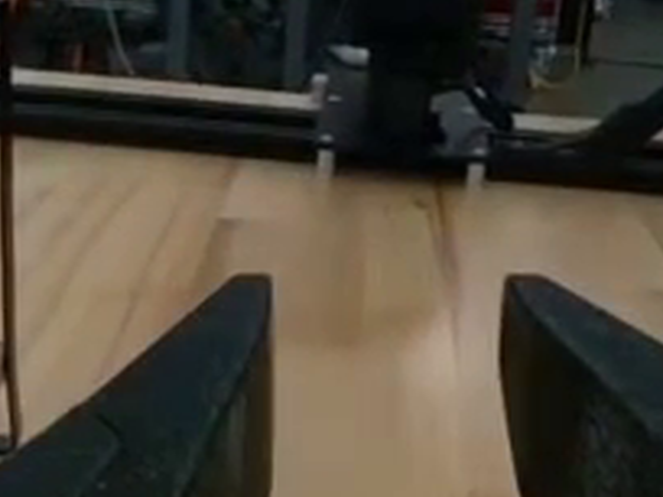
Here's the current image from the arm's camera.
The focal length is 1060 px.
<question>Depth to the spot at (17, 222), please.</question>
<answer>~62.8 cm</answer>
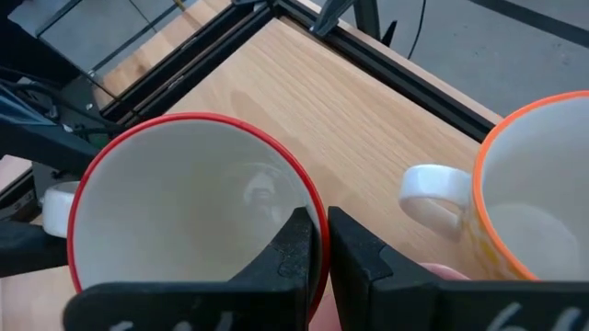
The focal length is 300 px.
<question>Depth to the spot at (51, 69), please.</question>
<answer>~62.3 cm</answer>
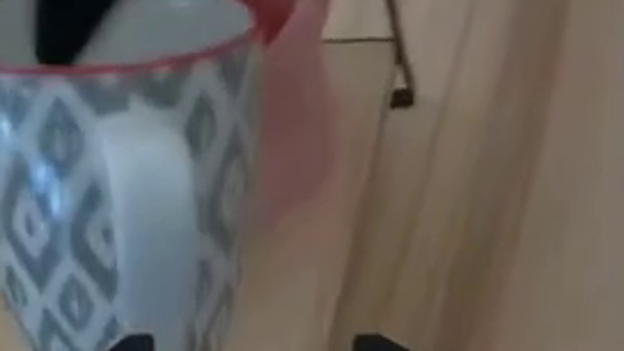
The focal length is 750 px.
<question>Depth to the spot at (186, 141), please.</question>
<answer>~16.5 cm</answer>
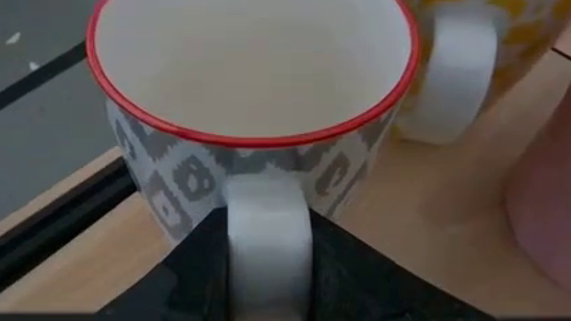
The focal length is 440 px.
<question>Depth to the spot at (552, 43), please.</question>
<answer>~15.2 cm</answer>
